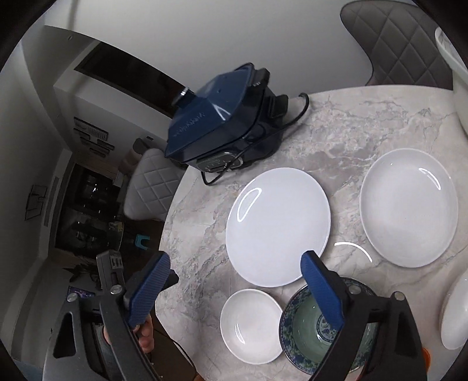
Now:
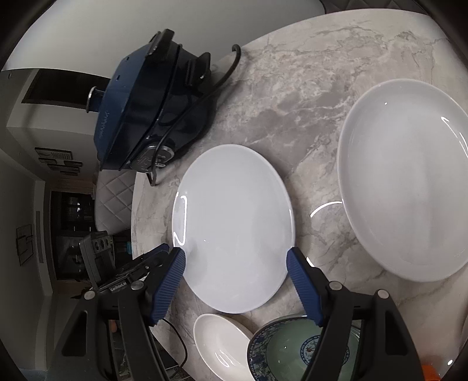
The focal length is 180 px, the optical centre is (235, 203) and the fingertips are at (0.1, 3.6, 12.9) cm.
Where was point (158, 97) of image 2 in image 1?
[250, 119]
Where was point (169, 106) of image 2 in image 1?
[254, 128]
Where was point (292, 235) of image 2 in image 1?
[326, 233]
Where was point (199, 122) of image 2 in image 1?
[268, 146]
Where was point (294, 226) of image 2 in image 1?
[329, 228]
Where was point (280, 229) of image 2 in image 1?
[318, 229]
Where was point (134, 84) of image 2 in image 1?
[239, 103]
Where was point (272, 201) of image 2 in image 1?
[316, 210]
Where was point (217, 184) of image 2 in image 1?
[277, 193]
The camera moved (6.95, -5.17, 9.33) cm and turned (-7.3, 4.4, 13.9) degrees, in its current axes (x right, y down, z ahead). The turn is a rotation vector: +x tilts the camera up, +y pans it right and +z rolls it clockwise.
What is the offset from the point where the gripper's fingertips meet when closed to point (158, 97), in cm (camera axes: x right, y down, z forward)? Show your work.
Same point in image 1: (250, 119)
Lens distortion: too large to triangulate
Depth by eye: about 21.0 cm
Right of the camera: about -11.0 cm
Down from the camera: about -15.3 cm
From the fingertips = (right, down, depth) - fingertips = (-11.0, -15.3, 21.0) - (0.1, 3.6, 12.9) = (-11.1, -18.9, 8.1) cm
If I closed now, would that point be between the fingertips? no
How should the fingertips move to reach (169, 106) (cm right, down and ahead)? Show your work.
Same point in image 1: (254, 128)
Lens distortion: too large to triangulate
Depth by eye: about 23.0 cm
Right of the camera: about -9.9 cm
Down from the camera: about -14.6 cm
From the fingertips = (right, down, depth) - fingertips = (-9.9, -14.6, 23.0) - (0.1, 3.6, 12.9) = (-10.0, -18.2, 10.1) cm
If I closed now, would that point be between the fingertips? no
